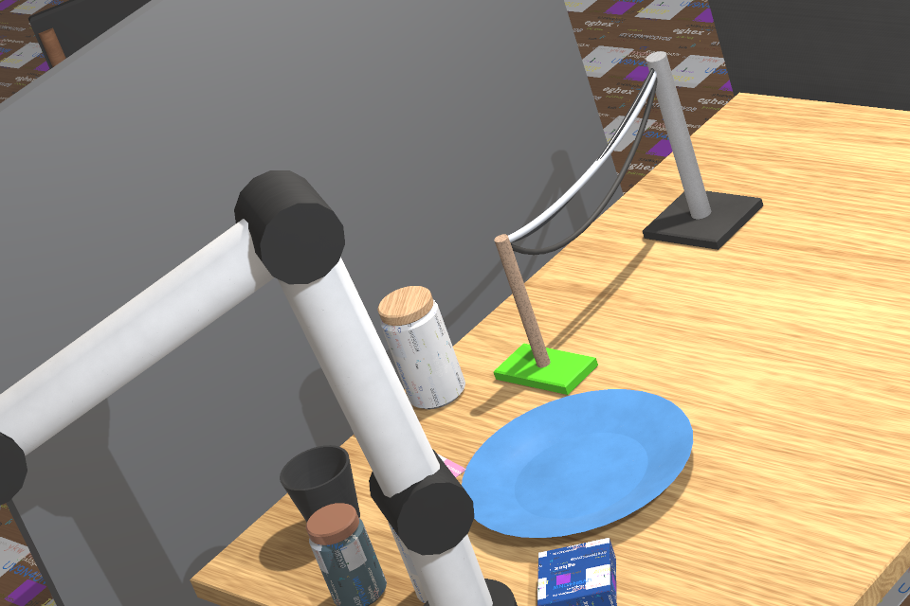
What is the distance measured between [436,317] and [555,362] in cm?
15.4

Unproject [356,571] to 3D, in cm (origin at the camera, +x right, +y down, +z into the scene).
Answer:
(-10.5, 28.8, 252.9)

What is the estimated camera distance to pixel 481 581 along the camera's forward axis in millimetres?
2415

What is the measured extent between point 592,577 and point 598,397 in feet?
1.119

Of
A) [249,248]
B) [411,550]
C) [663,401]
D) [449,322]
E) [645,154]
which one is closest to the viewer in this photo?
[249,248]

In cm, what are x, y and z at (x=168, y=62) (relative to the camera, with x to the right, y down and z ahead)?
(-35.9, -30.2, 295.7)

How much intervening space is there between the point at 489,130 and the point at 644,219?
0.393m

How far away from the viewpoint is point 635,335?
285.7 cm

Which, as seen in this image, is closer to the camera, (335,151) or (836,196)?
(836,196)

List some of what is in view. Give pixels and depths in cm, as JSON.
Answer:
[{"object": "cup", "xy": [319, 479], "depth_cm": 272.2}, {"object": "jar", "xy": [345, 556], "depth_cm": 251.7}]

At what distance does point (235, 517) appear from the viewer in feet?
10.352

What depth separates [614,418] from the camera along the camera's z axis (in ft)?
8.869

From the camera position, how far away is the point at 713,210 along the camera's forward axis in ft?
9.922

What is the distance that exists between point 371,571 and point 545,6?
3.869ft

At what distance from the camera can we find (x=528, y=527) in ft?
8.420

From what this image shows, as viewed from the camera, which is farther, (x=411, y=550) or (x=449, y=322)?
(x=449, y=322)

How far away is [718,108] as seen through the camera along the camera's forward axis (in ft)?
16.300

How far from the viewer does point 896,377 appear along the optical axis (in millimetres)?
2623
